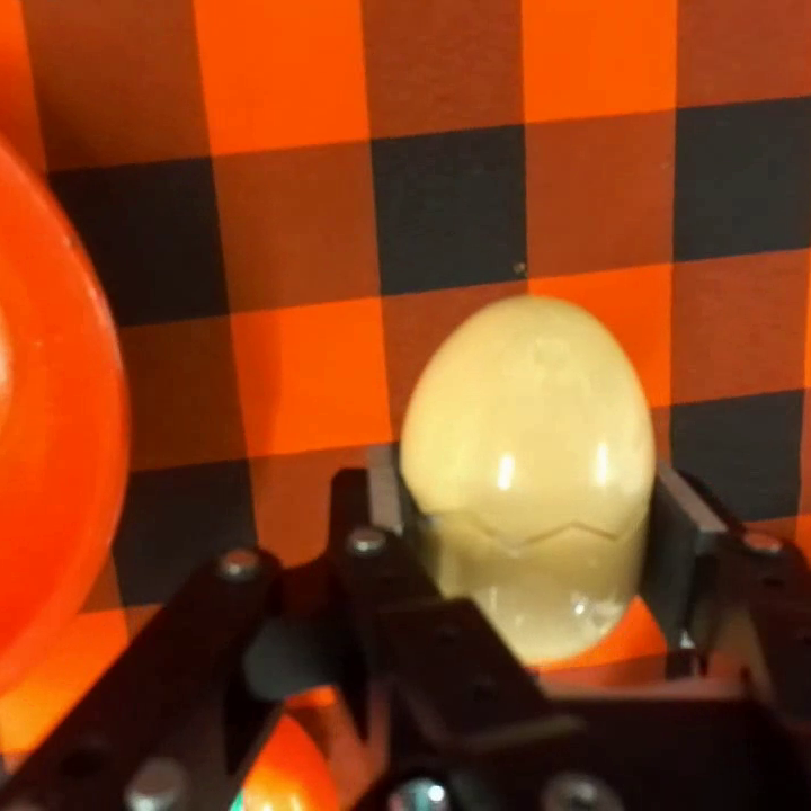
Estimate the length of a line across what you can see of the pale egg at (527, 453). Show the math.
Physical size ≈ 6.7 cm
Opposite edges: (486, 305), (584, 651)
Size in pixels = √((584 − 486)² + (651 − 305)²) = 360 px
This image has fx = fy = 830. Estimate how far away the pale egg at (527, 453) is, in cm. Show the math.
Distance = focal length × physical size / size in pixels = 830 × 6.7 / 360 = 15.4 cm
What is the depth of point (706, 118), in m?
0.217
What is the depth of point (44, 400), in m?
0.210
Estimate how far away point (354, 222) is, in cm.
21.6
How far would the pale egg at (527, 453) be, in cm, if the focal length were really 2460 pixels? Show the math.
Distance = focal length × physical size / size in pixels = 2460 × 6.7 / 360 = 45.8 cm
